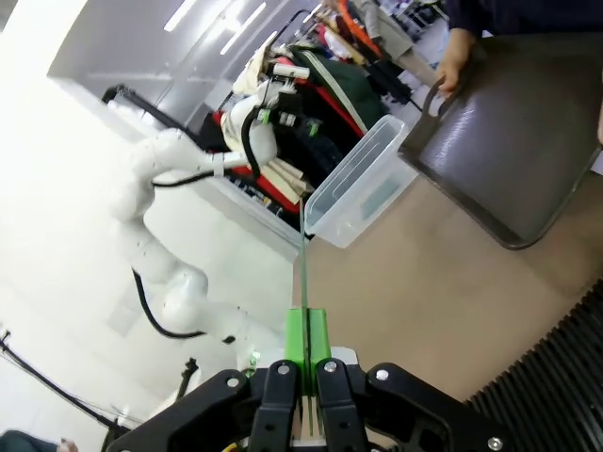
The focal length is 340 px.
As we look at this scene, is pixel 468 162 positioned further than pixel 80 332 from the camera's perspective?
No

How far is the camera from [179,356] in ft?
8.033

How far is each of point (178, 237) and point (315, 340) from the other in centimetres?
199.6

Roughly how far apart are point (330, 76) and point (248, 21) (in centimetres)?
379.9

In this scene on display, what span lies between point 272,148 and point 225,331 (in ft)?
1.782

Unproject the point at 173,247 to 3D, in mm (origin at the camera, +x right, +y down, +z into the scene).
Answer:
(-789, 86, 1994)

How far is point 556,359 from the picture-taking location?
225 millimetres

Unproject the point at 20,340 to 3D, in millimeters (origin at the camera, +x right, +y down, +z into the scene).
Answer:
(-2616, 994, 2263)

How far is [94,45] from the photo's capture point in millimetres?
1767

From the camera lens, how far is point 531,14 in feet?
1.027

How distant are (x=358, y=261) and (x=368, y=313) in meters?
0.163

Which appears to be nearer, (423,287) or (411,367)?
(411,367)

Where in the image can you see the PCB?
[303,273]

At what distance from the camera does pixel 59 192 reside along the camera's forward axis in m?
1.792

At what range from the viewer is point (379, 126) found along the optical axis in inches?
31.37

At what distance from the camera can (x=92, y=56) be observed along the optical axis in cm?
184.6

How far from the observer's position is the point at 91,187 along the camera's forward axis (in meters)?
1.802

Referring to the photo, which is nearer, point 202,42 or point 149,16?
point 149,16
